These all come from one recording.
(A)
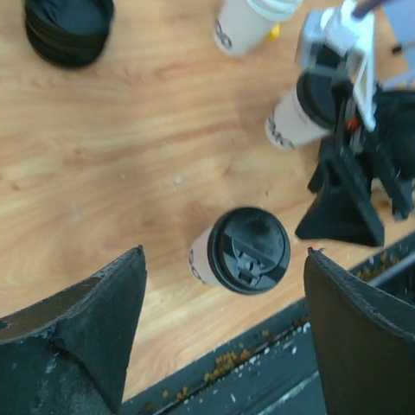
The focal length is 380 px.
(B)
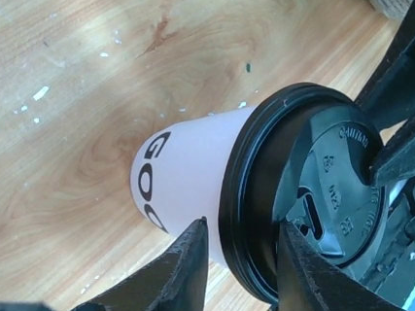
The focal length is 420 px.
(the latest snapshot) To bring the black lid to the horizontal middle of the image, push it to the left.
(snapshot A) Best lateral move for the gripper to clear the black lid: right.
